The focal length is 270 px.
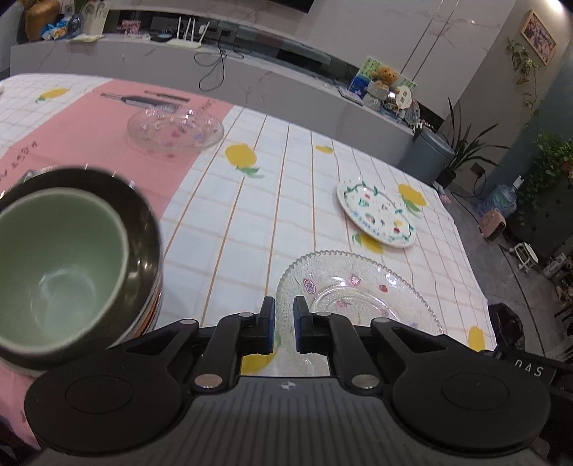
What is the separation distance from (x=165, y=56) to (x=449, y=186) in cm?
229.2

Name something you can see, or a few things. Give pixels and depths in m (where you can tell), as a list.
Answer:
- grey bin (426, 158): 1.311 m
- clear glass plate (358, 290)
- green bowl (61, 258): 0.124 m
- dark bowl (143, 229): 0.123 m
- white painted plate (376, 213): 0.389 m

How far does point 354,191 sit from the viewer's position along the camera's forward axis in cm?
40.6

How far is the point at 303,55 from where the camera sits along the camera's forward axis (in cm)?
135.4

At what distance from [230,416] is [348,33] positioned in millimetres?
1749

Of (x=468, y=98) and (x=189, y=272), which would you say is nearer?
(x=189, y=272)

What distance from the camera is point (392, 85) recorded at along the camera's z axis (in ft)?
4.50

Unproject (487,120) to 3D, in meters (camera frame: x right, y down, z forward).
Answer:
(1.523, -0.907, 1.453)

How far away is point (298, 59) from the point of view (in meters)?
1.39

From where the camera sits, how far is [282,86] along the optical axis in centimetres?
126.7

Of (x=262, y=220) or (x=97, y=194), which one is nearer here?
(x=97, y=194)

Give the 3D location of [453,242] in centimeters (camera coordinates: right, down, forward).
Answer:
(33.4, 0.6, 46.2)

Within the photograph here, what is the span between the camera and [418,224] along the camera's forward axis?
44.1 cm

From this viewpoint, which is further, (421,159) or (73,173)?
(421,159)

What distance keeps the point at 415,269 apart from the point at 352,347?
31.6 centimetres

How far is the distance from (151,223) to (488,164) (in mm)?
2522

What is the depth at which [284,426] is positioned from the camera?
0.148 ft

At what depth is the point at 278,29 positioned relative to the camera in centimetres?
121.2
